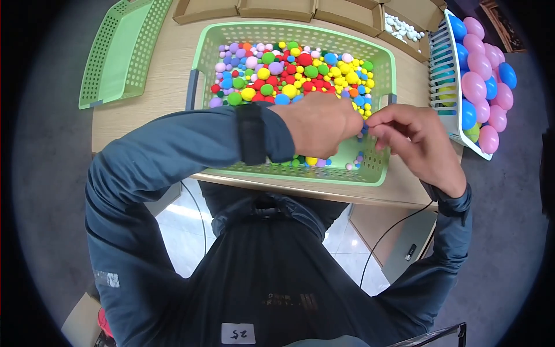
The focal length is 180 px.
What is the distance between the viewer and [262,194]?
471mm

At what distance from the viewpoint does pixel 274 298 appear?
0.200 m

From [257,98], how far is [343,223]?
1.174 metres

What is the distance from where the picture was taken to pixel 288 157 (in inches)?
7.29

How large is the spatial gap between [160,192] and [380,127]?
29.4cm

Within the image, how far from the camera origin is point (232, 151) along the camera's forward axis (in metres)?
0.163

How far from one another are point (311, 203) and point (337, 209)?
0.373 feet

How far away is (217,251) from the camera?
311 mm

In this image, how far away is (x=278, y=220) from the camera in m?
0.428

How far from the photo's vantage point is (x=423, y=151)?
153 millimetres

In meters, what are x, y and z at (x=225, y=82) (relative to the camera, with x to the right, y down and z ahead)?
(-0.107, -0.168, 0.283)

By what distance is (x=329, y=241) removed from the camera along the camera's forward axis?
4.097ft

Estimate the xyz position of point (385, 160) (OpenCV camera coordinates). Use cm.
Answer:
(17.5, -2.3, 26.8)

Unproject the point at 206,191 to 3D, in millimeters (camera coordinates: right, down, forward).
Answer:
(-263, 60, 564)

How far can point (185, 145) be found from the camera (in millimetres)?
144
